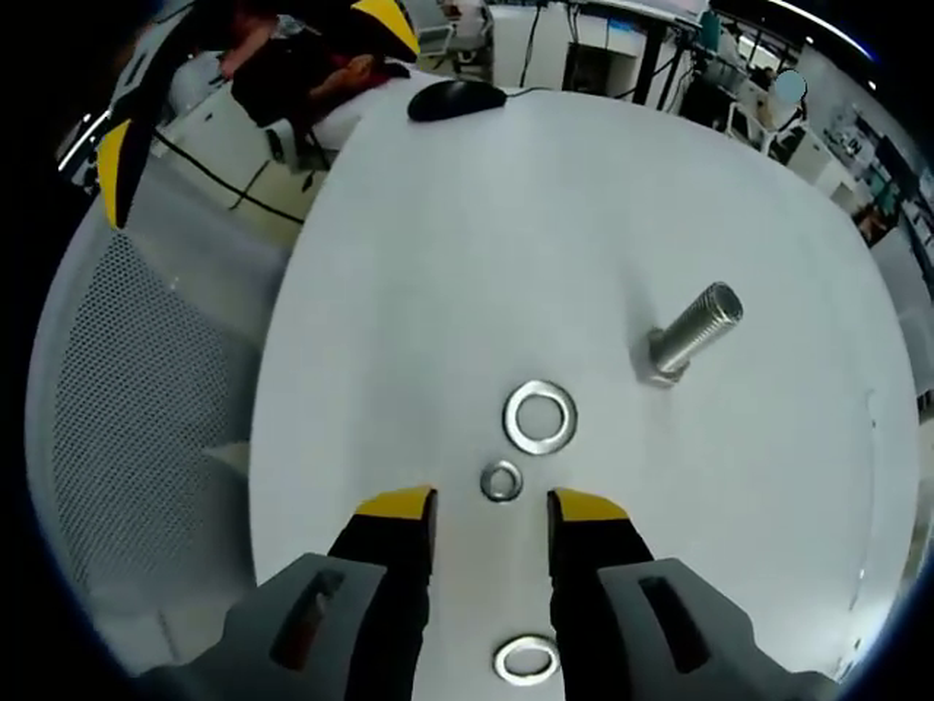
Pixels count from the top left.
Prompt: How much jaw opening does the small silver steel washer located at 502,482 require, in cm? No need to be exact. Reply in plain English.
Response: 2 cm

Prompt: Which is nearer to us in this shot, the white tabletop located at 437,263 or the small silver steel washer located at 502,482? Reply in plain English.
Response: The small silver steel washer is in front.

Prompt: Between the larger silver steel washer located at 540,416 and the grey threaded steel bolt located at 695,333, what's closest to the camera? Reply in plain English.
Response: The nearer one is the grey threaded steel bolt.

